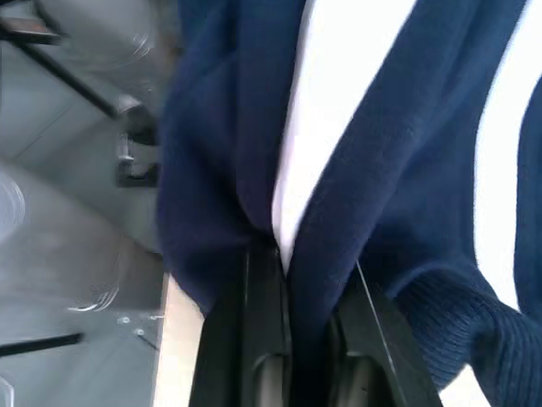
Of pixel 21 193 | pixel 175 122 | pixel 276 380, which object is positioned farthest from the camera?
pixel 21 193

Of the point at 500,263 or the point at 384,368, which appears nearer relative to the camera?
the point at 384,368

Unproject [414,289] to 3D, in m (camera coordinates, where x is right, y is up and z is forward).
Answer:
(0.033, -0.020, 0.083)

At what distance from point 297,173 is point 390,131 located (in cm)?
2.0

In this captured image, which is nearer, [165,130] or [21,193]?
[165,130]

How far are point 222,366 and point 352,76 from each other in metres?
0.060

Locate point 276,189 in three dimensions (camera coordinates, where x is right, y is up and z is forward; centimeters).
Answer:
(0.1, 0.3, 7.9)

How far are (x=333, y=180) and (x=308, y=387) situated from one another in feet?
0.129

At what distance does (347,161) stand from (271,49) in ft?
0.103

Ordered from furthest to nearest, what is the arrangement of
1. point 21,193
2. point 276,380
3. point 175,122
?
point 21,193 > point 175,122 > point 276,380

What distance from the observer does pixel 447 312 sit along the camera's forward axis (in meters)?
0.077

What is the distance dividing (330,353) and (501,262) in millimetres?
82

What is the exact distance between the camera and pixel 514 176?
0.386ft

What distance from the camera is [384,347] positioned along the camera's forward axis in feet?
0.198

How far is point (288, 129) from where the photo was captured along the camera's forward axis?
0.252ft

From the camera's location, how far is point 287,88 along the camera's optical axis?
7.8 cm

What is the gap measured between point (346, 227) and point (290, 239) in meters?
0.012

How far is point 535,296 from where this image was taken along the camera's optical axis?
11.6 centimetres

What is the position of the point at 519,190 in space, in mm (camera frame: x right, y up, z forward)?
(81, 4, 119)

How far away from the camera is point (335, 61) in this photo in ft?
0.244

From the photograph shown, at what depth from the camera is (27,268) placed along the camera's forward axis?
0.284m

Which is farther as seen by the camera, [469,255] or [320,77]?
[469,255]

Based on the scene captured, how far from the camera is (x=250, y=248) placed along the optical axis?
0.078 metres
